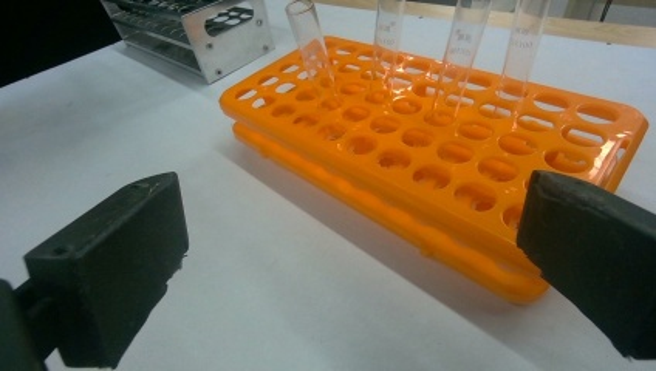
Query: does pixel (x=491, y=76) exceed 40 centimetres in distance from the camera
Result: No.
Query: Depth reading at pixel (x=395, y=322) (centimetres)? Roughly is fine. Leave out the unit.
Result: 17
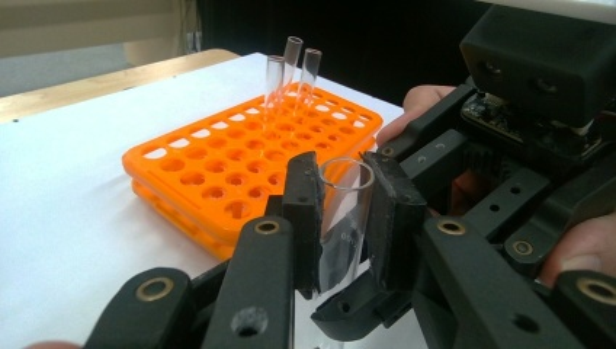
Query: does pixel (x=105, y=35) exceed 300 centimetres in distance from the camera
Result: No.
Query: Depth reading at pixel (x=90, y=176) (centimetres)? Roughly is fine. Leave out the unit.
Result: 28
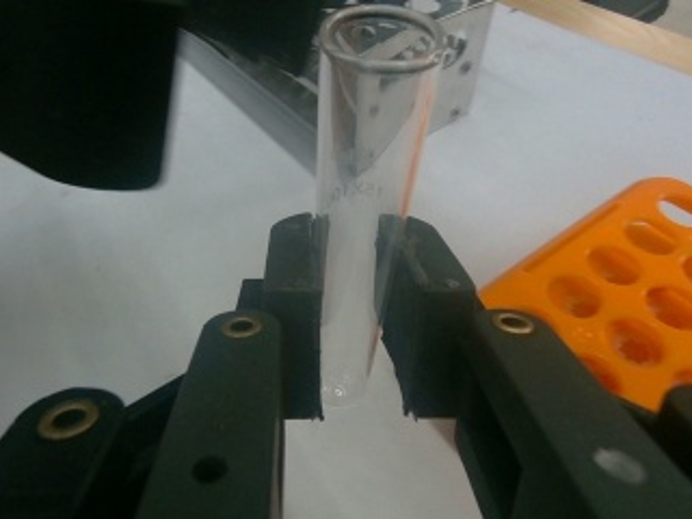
Query: does pixel (x=35, y=485) exceed 2 centimetres in distance from the camera
Result: Yes.
Query: Depth reading at pixel (x=645, y=94) (centimetres)? Roughly is fine. Leave out the unit.
Result: 33
